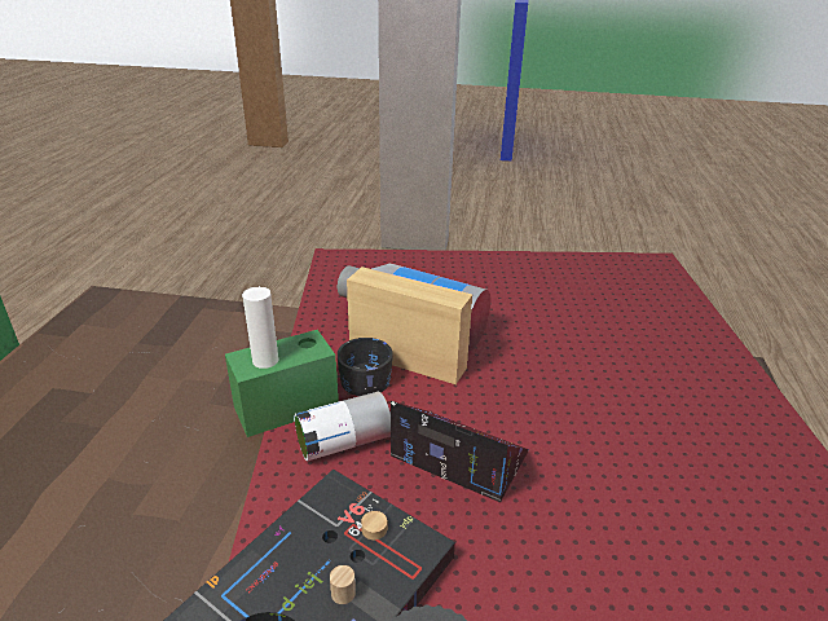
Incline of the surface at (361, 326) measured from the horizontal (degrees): 90
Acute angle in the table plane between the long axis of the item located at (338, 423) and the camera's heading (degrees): 65
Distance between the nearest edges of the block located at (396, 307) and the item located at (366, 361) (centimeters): 0.6
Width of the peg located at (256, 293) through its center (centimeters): 1.8
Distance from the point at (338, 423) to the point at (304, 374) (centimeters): 4.8
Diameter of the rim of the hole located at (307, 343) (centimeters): 1.3
